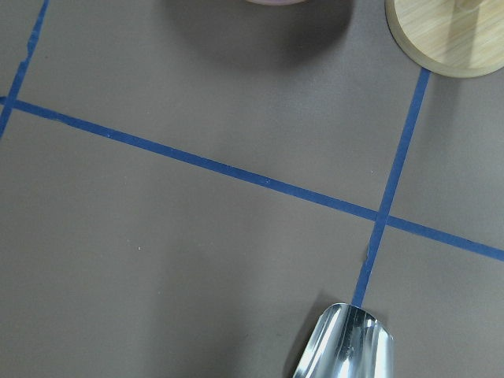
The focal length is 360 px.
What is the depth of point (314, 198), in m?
0.36
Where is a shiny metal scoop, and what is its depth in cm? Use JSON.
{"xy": [349, 346], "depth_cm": 33.0}
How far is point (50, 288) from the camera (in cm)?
36.0
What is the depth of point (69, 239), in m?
0.36
